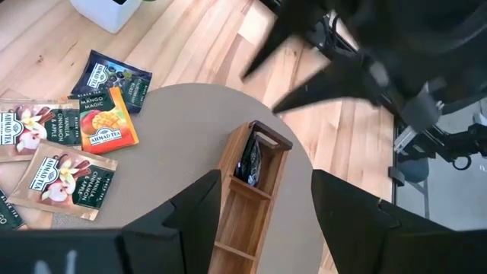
Q1. Compared with the orange packet at 110,120, is the green packet at 72,179 down or up in the picture?
A1. Down.

Q2. Need to move the gripper away from the orange packet at 110,120 — which way sideways should it go?
A2. Right.

Q3. Name the horizontal direction in the image that the green packet at 72,179 should be moved to align with the gripper.
A3. Right.

